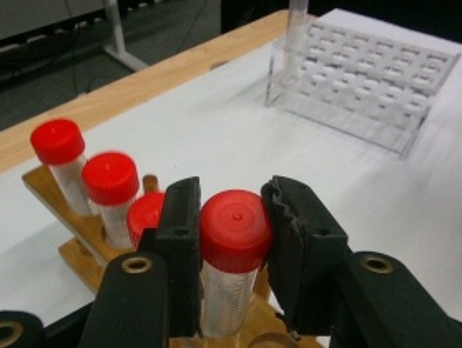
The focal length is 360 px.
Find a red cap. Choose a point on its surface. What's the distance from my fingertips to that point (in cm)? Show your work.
Where the fingertips would meet: at (231, 221), depth ≈ 11.4 cm
Red cap: at (236, 233), depth ≈ 8.2 cm
Forward = object depth - fingertip depth = 8.2 - 11.4 = -3.2 cm
Right of the fingertips ≈ -0.2 cm
Down from the fingertips ≈ 0.1 cm
Total distance = √(forward² + right² + down²) = √((-3.2)² + (-0.2)² + 0.1²) = 3.2 cm
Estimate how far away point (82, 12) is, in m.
1.612
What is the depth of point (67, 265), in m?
0.265
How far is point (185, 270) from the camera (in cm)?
7.5
